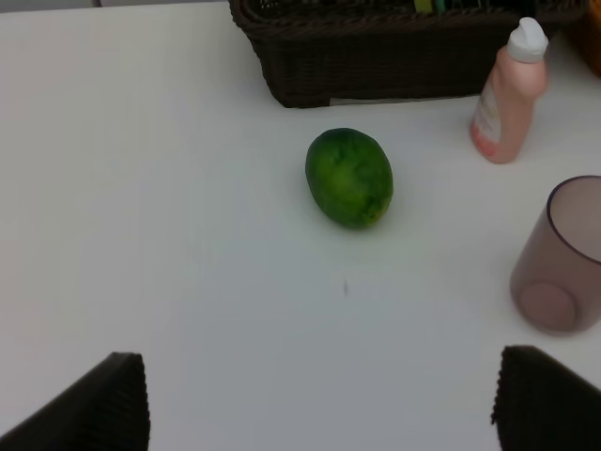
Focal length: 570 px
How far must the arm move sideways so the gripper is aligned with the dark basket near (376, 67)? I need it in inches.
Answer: 2.4 in right
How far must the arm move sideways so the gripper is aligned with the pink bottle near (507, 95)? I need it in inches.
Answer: 6.0 in right
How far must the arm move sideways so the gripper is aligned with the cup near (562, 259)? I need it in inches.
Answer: 5.8 in right
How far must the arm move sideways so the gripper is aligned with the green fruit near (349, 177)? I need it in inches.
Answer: 1.2 in right
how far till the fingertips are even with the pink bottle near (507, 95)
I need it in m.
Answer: 0.341 m
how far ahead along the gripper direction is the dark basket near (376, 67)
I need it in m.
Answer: 0.408 m
